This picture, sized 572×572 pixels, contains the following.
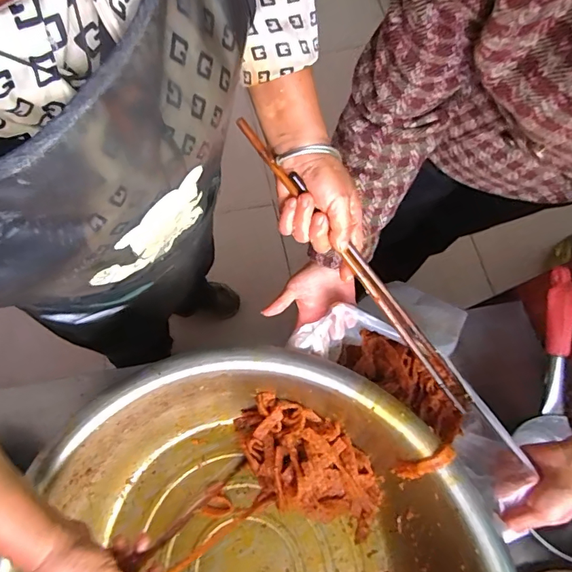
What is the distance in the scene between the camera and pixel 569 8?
0.868 ft

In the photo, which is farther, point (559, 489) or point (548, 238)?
point (548, 238)

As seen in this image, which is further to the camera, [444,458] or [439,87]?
[444,458]

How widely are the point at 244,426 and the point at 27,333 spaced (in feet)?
1.215

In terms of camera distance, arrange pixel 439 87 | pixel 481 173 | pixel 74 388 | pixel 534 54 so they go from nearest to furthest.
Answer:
pixel 534 54
pixel 439 87
pixel 481 173
pixel 74 388

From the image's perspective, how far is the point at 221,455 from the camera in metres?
0.643

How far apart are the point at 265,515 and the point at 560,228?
133.4cm

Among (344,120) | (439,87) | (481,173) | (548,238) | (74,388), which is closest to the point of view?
(439,87)

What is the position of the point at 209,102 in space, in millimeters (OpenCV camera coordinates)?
(-46, -109, 244)

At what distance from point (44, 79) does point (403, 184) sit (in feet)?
1.413

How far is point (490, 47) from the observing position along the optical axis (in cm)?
29.2

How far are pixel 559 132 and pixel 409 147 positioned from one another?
0.560ft

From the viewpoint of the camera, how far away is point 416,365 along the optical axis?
625mm

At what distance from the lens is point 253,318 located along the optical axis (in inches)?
52.25

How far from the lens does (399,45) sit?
358 millimetres

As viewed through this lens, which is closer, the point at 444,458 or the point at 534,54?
the point at 534,54

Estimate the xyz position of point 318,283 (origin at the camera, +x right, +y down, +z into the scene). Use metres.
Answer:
(0.037, -0.004, 0.555)

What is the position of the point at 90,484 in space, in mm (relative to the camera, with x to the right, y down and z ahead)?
(-265, 265, 553)

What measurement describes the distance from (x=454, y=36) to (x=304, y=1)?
14.4cm

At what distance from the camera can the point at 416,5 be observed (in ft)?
1.021

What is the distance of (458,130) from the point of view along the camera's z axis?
54.7 centimetres

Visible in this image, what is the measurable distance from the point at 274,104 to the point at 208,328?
0.935 meters

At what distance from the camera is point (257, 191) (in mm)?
1469
